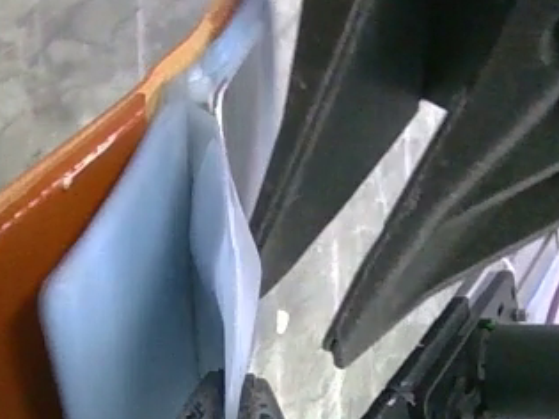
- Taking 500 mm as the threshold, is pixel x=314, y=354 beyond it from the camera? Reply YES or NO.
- NO
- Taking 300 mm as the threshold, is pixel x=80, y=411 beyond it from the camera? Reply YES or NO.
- NO
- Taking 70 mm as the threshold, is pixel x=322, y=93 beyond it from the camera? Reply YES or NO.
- YES
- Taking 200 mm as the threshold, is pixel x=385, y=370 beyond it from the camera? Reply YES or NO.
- YES
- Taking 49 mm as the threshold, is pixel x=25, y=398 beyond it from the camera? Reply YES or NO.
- YES
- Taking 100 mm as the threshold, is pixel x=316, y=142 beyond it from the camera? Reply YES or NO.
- YES
